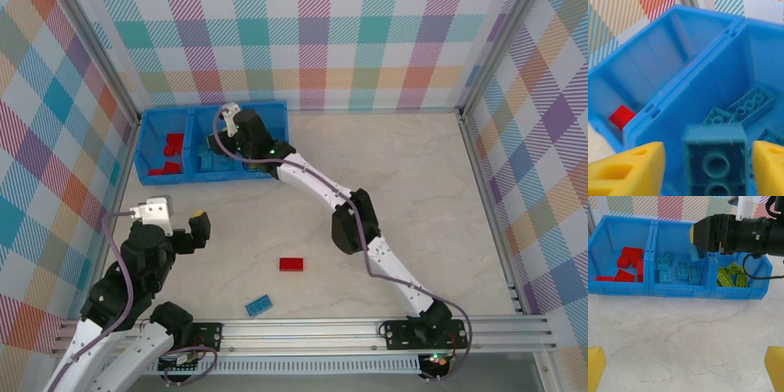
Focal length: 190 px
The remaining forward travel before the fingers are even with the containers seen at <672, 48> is 0.29 m.
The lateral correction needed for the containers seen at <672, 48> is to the left.
